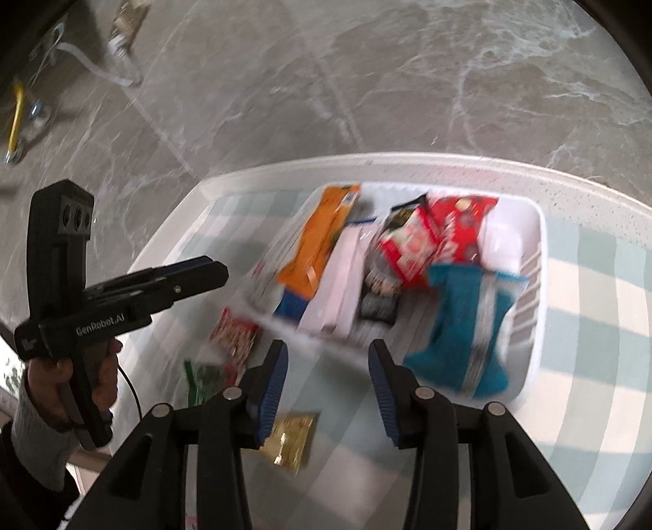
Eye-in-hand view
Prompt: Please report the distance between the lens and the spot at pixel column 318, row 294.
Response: Around 21.2 centimeters.

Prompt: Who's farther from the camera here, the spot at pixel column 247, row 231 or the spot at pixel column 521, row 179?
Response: The spot at pixel column 247, row 231, by depth.

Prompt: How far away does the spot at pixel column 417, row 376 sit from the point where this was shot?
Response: Estimated at 15.2 centimeters.

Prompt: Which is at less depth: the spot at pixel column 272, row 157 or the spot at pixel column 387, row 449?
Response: The spot at pixel column 387, row 449 is closest.

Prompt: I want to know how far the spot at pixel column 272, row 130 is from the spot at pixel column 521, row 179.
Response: They're about 31.9 centimeters apart.

